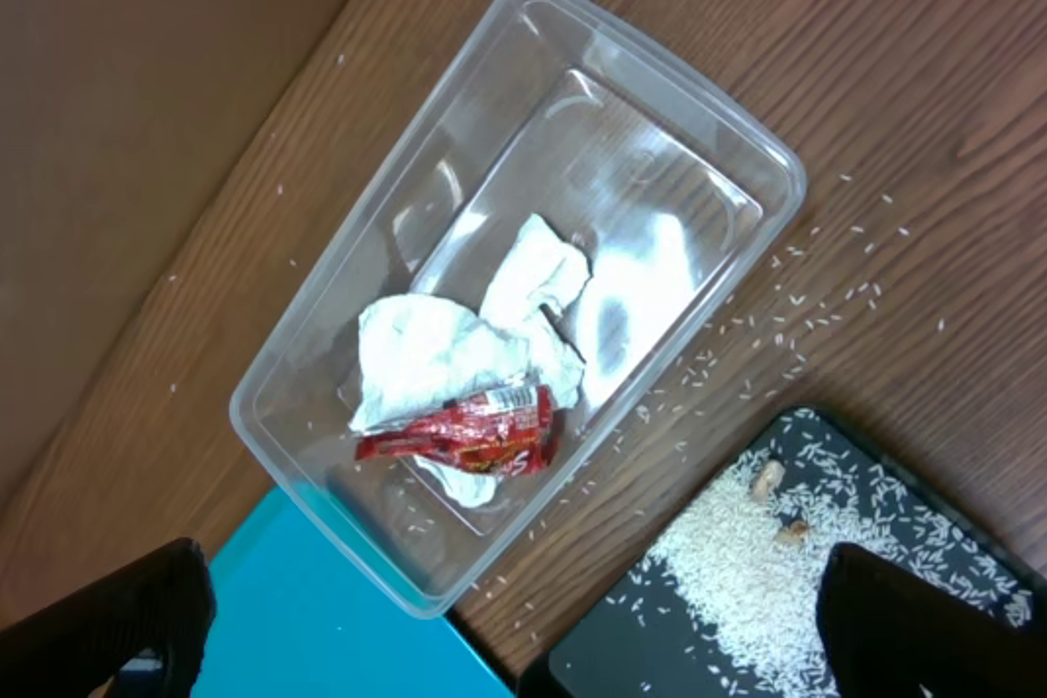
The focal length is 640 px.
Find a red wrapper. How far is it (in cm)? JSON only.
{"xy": [485, 434], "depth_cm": 41.4}
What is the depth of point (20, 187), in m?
0.389
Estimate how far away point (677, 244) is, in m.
0.398
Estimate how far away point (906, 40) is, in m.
0.351
